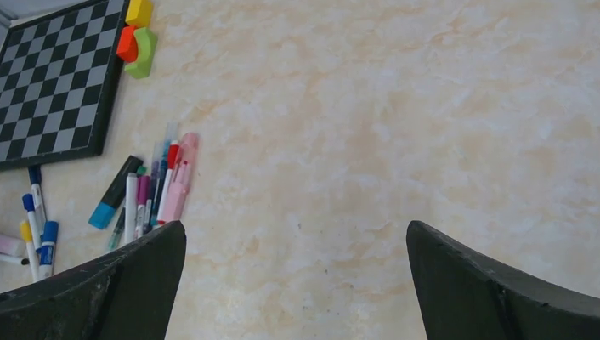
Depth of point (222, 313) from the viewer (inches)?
about 15.4 inches
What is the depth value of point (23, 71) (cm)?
about 66.6 centimetres
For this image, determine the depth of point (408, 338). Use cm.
about 31.9 centimetres
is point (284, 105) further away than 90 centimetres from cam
no
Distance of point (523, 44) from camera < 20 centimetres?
no
